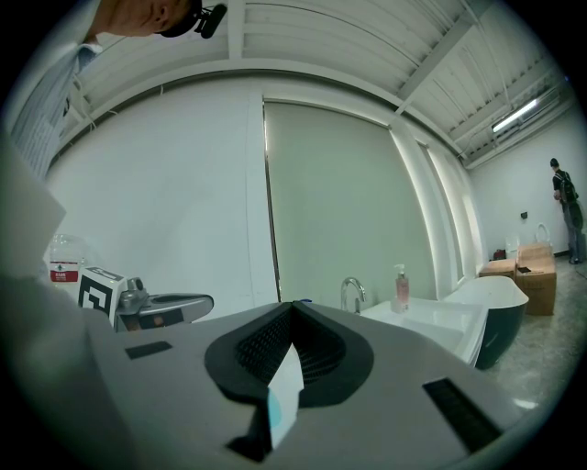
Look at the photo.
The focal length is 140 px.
Is the camera closer to the spot at pixel (319, 176) than to the faucet at (361, 292)? (Y/N)
N.
Is the camera closer to the spot at pixel (229, 308) than to the spot at pixel (294, 264)? (Y/N)
Y.
Is the camera closer to the spot at pixel (209, 250) than to the spot at pixel (308, 276)? (Y/N)
Y.
Is the camera closer to the spot at pixel (269, 229) than to the spot at pixel (349, 289)? (Y/N)
Y.
